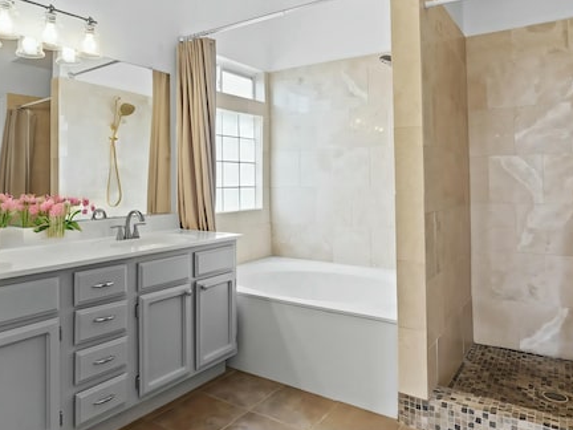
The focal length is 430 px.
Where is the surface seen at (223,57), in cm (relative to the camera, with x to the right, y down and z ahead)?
(-51, -127, 344)

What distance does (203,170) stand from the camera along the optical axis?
9.74ft

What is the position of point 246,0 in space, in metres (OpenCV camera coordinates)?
(-0.35, -1.83, 3.61)

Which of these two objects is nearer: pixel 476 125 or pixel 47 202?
pixel 47 202

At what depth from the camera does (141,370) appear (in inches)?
85.4

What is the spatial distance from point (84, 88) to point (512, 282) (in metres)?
2.99

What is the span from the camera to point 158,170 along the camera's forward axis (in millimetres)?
2993

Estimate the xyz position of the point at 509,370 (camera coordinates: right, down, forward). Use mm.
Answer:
(1309, 911, 2595)

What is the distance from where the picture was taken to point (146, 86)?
2879 mm

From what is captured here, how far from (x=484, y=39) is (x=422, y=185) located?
1466mm

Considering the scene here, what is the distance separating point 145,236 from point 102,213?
0.97 feet

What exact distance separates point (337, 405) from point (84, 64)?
8.06ft

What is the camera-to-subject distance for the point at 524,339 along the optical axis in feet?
9.41

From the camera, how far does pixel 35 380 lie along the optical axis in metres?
1.74

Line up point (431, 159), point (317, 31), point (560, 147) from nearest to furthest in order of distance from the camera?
1. point (431, 159)
2. point (560, 147)
3. point (317, 31)

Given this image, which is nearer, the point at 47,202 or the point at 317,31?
the point at 47,202

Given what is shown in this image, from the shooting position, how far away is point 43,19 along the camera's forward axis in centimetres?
229

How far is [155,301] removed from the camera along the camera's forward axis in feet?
7.29

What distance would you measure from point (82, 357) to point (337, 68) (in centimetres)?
285

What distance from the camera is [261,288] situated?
3413 mm

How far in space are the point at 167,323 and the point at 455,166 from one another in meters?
1.91

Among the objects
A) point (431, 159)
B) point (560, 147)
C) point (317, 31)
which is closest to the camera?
point (431, 159)

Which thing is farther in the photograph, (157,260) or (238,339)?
(238,339)
